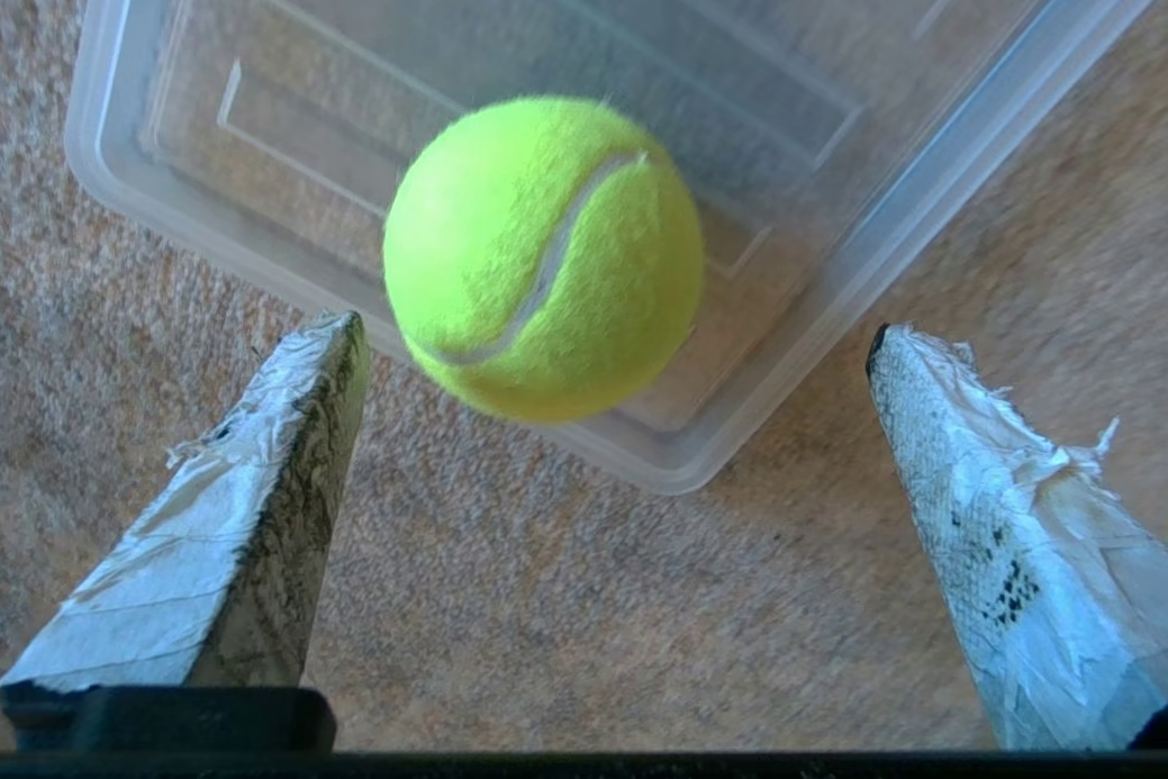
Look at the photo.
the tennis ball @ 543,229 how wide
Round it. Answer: Somewhere near 2 in.
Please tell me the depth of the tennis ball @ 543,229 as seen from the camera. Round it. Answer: Roughly 5 in.
